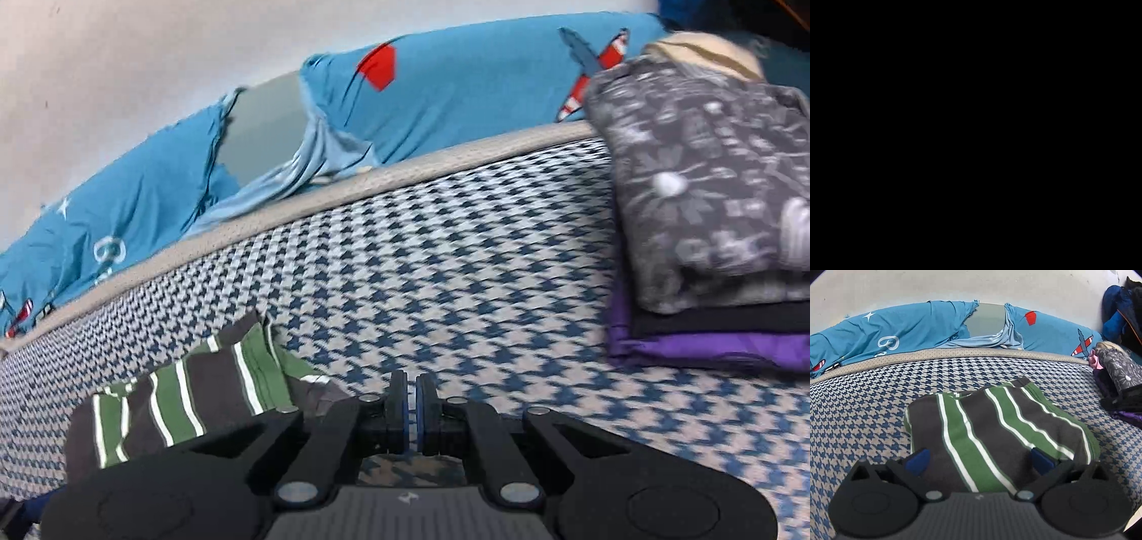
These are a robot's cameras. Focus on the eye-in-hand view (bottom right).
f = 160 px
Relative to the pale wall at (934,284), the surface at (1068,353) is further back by 162 mm.
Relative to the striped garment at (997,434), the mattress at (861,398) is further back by 71 mm.
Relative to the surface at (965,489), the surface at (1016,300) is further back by 331 mm.
